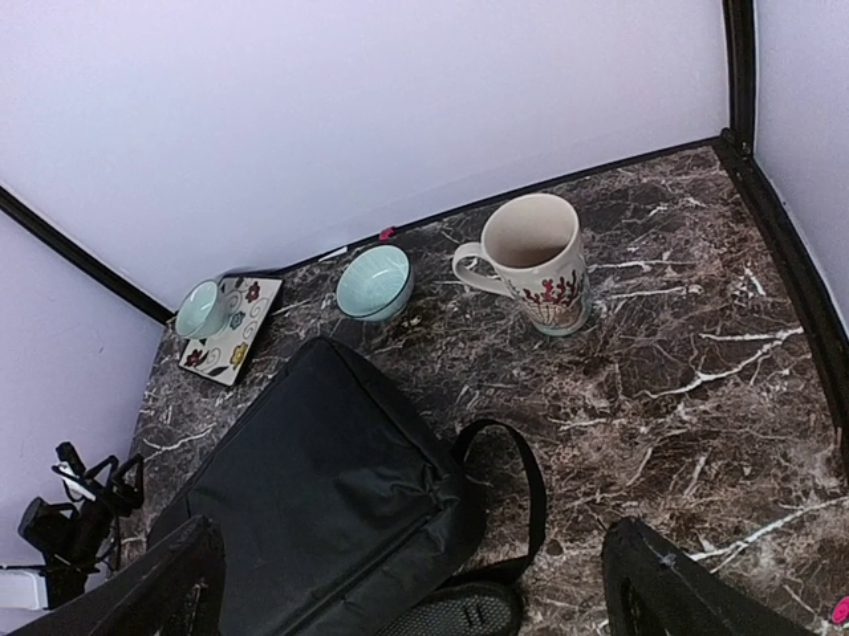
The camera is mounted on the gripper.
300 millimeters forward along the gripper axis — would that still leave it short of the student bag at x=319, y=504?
No.

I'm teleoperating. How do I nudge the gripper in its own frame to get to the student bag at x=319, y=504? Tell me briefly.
Go 3.4 inches left, 9.2 inches down and 8.5 inches forward.

